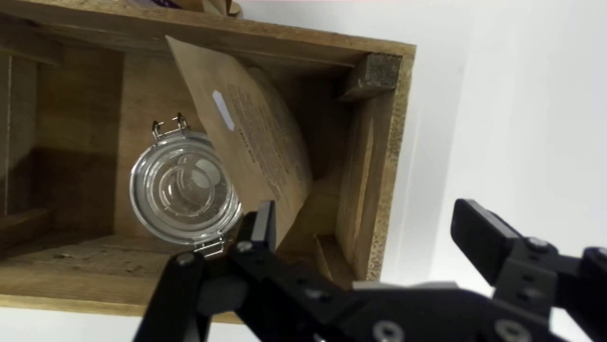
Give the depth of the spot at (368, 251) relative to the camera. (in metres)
0.249 m
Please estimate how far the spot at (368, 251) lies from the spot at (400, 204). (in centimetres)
15.4 cm
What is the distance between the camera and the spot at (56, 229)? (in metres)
0.360 m
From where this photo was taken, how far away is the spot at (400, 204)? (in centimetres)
38.6 cm
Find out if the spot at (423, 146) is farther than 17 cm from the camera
yes
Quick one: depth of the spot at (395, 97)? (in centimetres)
23.1 cm
